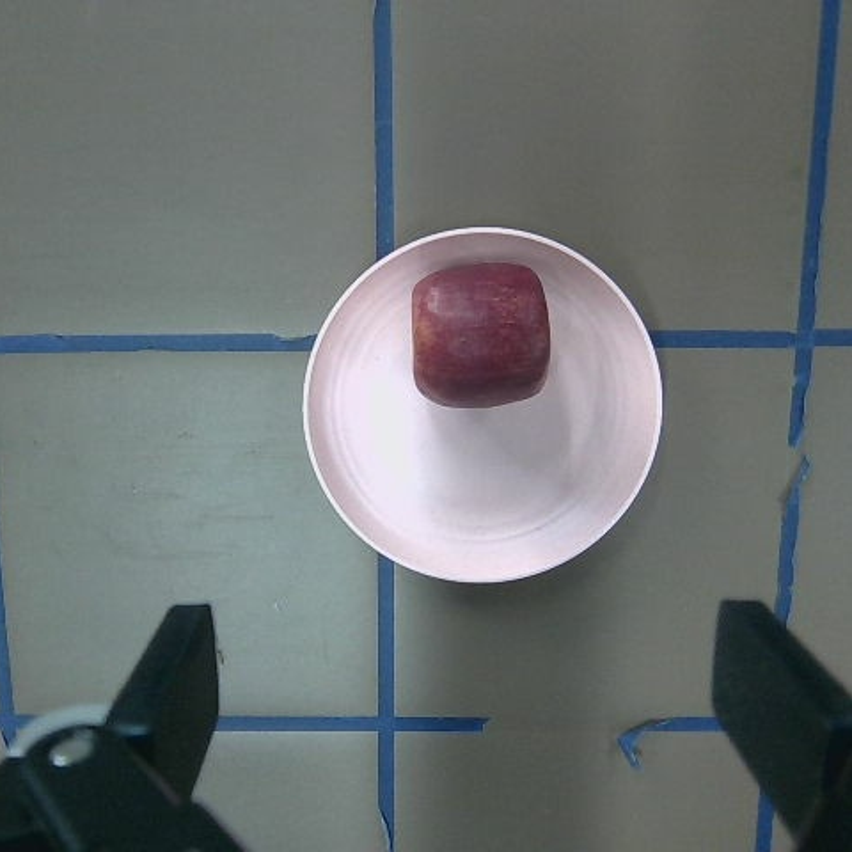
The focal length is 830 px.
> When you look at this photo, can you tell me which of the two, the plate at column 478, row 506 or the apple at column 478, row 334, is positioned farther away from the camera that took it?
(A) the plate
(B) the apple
A
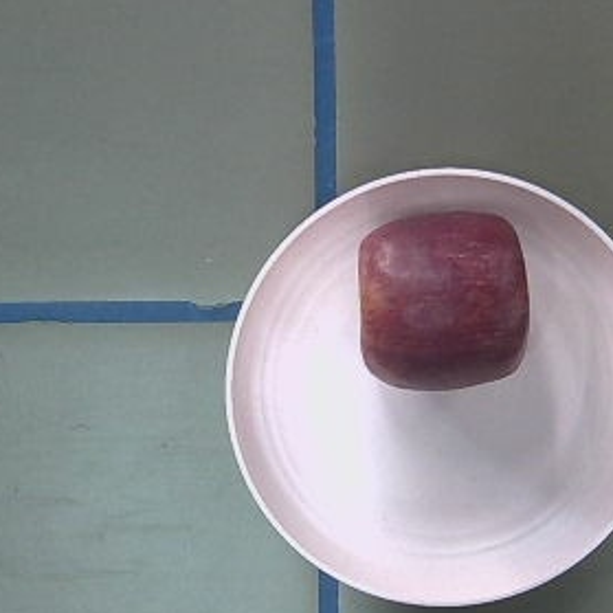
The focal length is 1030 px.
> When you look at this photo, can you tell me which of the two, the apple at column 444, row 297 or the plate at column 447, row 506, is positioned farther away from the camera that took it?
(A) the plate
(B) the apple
A
